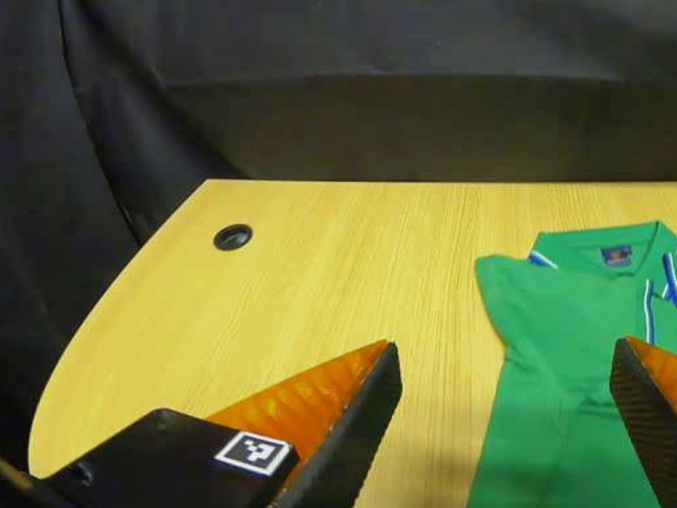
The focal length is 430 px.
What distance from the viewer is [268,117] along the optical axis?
537mm

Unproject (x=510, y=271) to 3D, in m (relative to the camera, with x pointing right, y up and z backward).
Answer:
(0.166, -0.022, -0.391)

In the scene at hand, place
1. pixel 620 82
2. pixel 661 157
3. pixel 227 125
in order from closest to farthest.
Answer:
pixel 620 82 < pixel 661 157 < pixel 227 125

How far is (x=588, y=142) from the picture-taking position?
42.7 cm

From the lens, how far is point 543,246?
1.309 feet

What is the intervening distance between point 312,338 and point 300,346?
0.015m

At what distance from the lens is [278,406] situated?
0.119m

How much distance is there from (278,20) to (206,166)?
0.954 feet

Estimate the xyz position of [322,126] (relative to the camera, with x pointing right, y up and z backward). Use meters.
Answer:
(-0.027, 0.179, -0.524)

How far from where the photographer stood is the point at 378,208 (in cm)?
53.5

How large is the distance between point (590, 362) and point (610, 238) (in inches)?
7.17

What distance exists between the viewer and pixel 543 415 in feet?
0.880

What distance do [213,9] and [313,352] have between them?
0.463m

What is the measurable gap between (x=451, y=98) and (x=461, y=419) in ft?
1.238

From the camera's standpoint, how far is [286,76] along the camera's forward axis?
48.2 centimetres

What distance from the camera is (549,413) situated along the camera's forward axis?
26.8cm

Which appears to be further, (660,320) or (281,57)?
(281,57)

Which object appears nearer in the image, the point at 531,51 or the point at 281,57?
the point at 531,51

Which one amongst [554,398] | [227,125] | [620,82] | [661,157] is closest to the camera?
[554,398]

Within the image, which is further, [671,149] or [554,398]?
[671,149]

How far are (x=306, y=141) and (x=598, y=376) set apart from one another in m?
0.460

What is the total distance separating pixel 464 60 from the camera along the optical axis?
15.71 inches

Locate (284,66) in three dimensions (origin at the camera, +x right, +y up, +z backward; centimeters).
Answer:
(-8.3, 24.7, -47.5)
